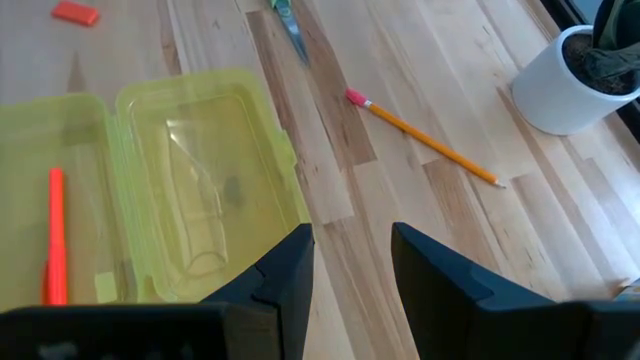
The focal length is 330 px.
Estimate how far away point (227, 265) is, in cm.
29.8
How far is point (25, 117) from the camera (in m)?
0.308
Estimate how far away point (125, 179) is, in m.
0.307
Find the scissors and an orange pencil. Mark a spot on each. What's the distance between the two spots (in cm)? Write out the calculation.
Scissors: pixel (290, 23), depth ≈ 40.5 cm
Orange pencil: pixel (358, 99), depth ≈ 37.1 cm
Difference across the image ≈ 13.2 cm
Depth difference = 40.5 - 37.1 = 3.4 cm
Straight-line distance = √(difference across the image² + depth difference²) = √(13.2² + 3.4²) = 13.6 cm
